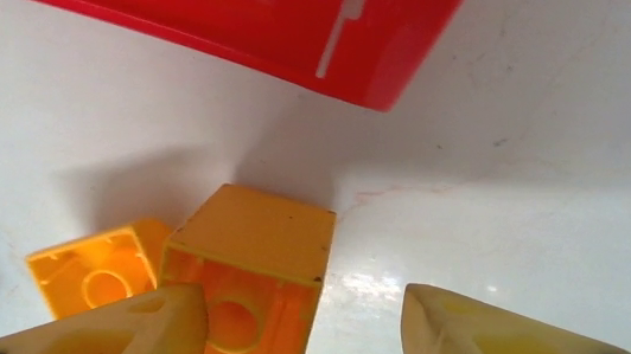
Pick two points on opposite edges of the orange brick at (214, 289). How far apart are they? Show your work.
Real size: about 3.1 cm
Edge pixels: (159, 275), (314, 315)
Size in pixels = sqrt((314 - 159)^2 + (315 - 275)^2) = 160 px
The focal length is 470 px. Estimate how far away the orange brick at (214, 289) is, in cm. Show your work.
Distance from the camera = focal length * real size / size in pixels = 470 * 3.1 / 160 = 9.1 cm
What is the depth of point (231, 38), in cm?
8.8
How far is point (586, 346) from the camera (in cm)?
6.7
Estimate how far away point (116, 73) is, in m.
0.127
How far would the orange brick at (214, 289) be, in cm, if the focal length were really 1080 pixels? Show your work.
Distance from the camera = focal length * real size / size in pixels = 1080 * 3.1 / 160 = 20.9 cm
